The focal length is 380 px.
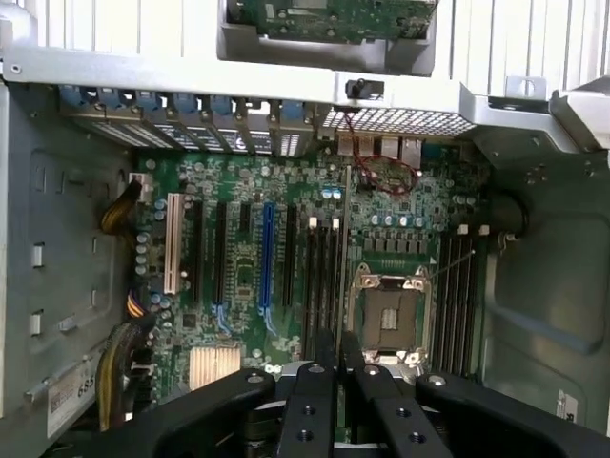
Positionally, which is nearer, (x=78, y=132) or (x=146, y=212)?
(x=78, y=132)

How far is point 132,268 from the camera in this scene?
0.33 m

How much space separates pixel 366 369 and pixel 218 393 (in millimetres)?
43

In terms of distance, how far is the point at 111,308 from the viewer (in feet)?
1.01

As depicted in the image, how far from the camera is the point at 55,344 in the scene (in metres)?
0.23

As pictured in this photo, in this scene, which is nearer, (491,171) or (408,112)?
(408,112)

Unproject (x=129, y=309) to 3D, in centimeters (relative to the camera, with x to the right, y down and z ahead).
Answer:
(-14.2, 6.2, 30.4)

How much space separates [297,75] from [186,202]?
179 mm

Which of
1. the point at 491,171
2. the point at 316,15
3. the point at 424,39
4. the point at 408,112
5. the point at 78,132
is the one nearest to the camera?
the point at 408,112

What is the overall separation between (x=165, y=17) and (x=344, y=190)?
22.8 cm

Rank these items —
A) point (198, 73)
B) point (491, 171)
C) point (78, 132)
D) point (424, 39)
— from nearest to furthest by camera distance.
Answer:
point (198, 73) → point (78, 132) → point (424, 39) → point (491, 171)

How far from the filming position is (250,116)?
229 mm

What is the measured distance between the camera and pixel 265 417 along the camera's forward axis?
9.7 centimetres

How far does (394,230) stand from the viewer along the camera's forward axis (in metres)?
0.35

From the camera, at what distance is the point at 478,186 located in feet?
1.16

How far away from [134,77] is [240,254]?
0.19 meters

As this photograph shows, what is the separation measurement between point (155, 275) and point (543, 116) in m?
0.31

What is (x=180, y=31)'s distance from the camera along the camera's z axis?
342 millimetres

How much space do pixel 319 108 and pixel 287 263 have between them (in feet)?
0.50

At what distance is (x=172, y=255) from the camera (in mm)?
323

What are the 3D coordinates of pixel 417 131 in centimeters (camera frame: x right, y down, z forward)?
(8.9, -8.0, 29.3)

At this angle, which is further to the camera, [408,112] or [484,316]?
[484,316]

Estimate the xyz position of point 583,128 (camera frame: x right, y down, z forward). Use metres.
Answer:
(0.156, -0.058, 0.206)
